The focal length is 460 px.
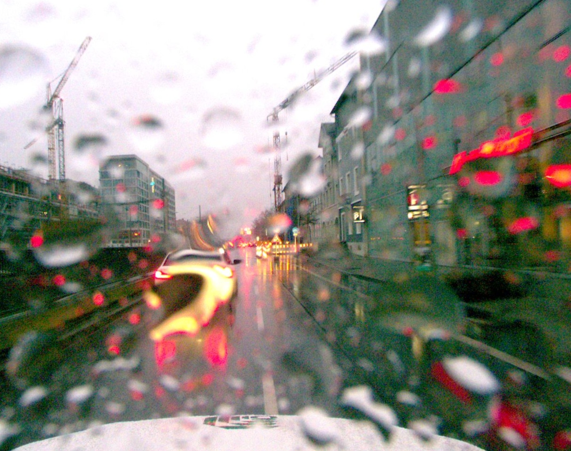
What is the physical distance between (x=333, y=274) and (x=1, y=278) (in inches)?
1921

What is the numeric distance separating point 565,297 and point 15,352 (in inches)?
460

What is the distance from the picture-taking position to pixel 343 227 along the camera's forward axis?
49.7 metres

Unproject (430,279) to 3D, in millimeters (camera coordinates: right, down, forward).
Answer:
(5033, 1938, 16895)

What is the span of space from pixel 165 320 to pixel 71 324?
2.18 meters

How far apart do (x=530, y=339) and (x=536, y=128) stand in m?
12.2

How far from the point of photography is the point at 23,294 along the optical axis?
6620 mm

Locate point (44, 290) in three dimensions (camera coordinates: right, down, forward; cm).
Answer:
(-410, 108, 725)

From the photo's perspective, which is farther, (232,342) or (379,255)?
(379,255)

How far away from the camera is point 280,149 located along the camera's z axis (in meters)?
39.6

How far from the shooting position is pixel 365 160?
132 ft

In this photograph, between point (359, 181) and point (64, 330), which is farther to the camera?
point (359, 181)

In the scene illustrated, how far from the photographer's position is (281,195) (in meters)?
40.0

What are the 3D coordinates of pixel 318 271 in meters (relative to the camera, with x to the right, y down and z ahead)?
(3.18, 4.87, 49.03)

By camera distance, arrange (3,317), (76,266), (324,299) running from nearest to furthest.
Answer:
(3,317) → (76,266) → (324,299)

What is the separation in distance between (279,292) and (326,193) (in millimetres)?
22705

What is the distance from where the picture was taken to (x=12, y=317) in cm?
594

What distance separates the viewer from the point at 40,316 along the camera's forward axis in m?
6.62

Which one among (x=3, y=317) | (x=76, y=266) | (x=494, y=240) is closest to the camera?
(x=3, y=317)

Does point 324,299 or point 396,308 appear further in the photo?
point 324,299

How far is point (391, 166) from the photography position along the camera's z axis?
33.0 metres

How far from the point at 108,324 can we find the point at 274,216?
4081 cm

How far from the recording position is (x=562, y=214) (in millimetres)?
15543
